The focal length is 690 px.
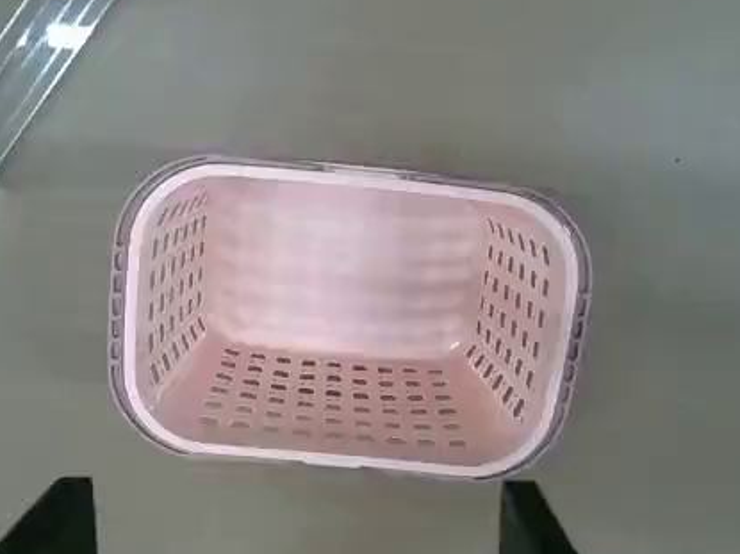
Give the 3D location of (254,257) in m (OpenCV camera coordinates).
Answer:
(-0.101, -0.017, 0.596)

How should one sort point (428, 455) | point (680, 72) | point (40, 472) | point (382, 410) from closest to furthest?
point (428, 455)
point (382, 410)
point (680, 72)
point (40, 472)

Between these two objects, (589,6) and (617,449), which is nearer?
(589,6)

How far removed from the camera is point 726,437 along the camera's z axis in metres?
0.670

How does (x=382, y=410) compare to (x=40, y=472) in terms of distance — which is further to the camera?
(x=40, y=472)

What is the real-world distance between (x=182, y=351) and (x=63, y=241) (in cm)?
16.2

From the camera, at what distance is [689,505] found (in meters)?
0.684

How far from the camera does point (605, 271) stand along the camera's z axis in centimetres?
62.5

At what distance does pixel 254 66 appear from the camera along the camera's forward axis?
567 millimetres

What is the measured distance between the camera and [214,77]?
0.566 meters

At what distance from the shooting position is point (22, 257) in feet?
1.934

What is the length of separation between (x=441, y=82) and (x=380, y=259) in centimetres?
15.7

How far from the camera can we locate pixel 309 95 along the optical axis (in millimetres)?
575

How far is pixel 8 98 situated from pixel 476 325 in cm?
43.8

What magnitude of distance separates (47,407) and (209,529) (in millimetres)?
192

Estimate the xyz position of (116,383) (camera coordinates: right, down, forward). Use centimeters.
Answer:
(-16.3, 6.9, 43.9)

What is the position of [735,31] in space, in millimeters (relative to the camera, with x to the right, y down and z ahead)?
(304, -205, 584)

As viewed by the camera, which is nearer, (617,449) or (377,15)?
(377,15)

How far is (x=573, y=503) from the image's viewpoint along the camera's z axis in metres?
0.676

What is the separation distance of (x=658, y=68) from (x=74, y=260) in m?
0.527

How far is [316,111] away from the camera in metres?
0.578

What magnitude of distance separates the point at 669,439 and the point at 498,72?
1.244 feet

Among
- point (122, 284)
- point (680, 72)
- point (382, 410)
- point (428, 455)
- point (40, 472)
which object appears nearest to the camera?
point (122, 284)
